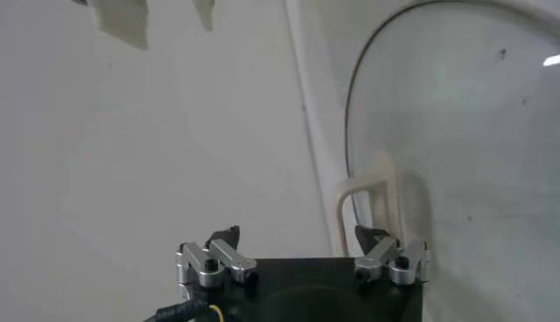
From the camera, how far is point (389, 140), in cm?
Roughly 23.5 cm.
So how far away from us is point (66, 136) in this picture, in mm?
It's roughly 494 mm from the lens.
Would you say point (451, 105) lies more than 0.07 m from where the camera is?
Yes.
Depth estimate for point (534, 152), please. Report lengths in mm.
Approximately 118 mm.
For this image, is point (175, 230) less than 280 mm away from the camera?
No.
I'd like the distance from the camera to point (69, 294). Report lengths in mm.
Somewhere near 535 mm.
